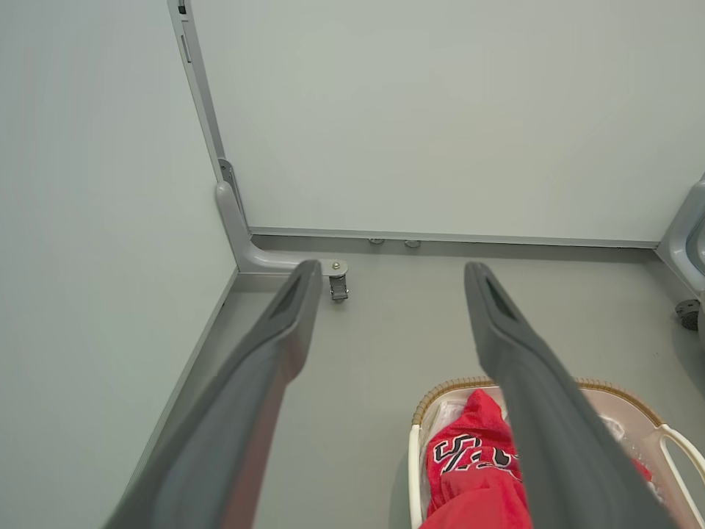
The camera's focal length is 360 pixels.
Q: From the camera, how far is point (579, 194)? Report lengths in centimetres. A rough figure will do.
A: 68 cm.
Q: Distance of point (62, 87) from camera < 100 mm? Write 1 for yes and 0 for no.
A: 0
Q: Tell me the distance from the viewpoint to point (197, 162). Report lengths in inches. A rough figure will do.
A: Somewhere near 21 in.
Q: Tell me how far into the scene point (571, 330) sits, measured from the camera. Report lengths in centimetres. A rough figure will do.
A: 66 cm from the camera.
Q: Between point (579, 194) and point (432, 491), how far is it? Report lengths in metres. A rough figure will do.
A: About 0.62 m, straight-line.
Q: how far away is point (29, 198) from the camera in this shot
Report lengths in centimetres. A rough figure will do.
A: Approximately 29 cm.
